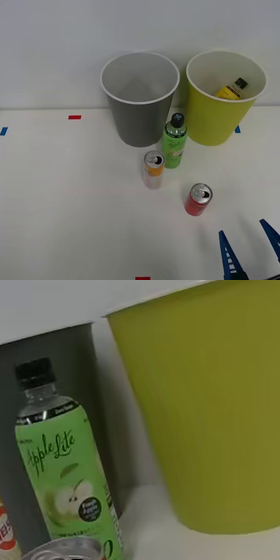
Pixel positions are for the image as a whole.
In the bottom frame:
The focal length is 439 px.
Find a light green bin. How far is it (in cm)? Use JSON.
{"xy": [230, 401], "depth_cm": 36.9}
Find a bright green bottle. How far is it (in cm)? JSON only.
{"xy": [68, 473], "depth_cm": 35.7}
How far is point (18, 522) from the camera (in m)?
0.478
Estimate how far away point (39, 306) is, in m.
0.545
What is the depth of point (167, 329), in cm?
35.2
